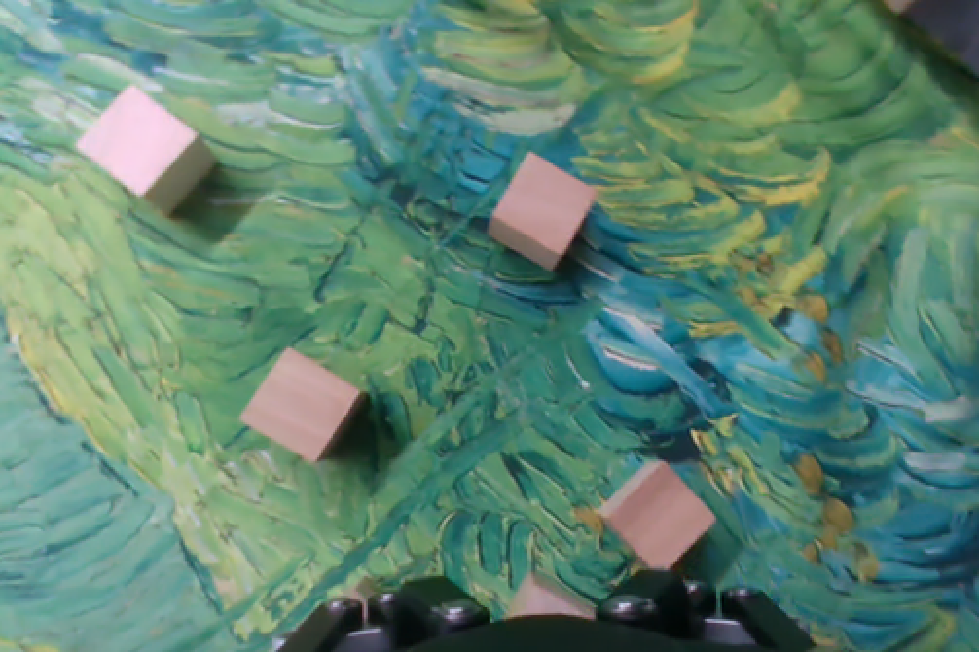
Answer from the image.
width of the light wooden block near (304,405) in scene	0.03 metres
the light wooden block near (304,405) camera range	0.31 metres
